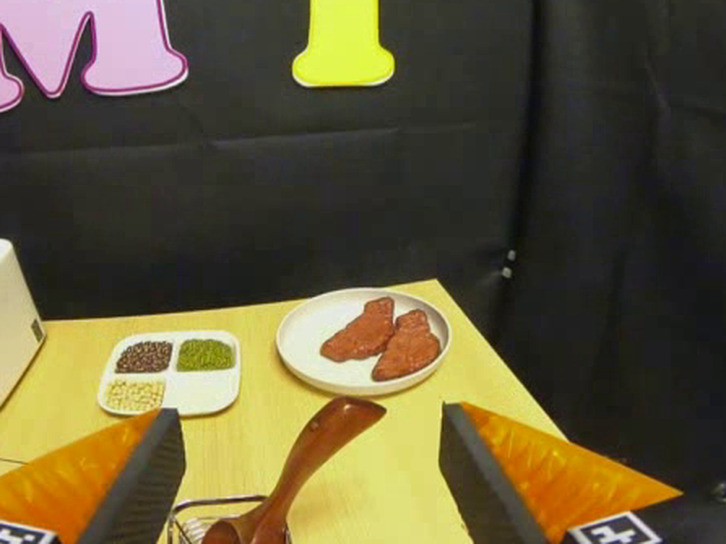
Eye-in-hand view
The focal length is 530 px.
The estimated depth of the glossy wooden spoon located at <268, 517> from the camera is 27.1 centimetres.
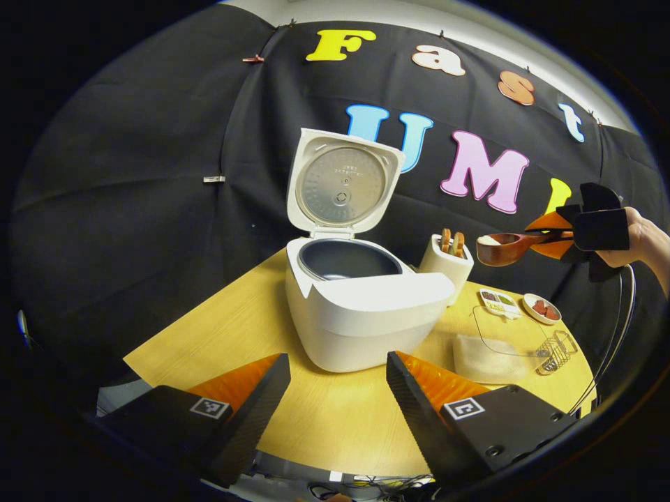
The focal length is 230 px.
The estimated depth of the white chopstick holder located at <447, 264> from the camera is 51.5 centimetres.
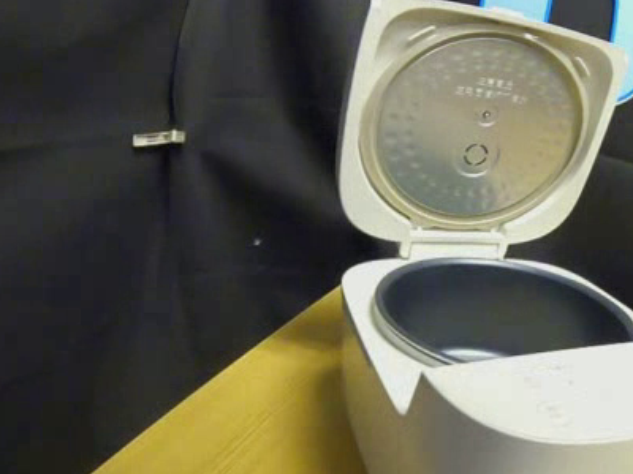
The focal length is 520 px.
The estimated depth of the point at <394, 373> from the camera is 27.2 centimetres.
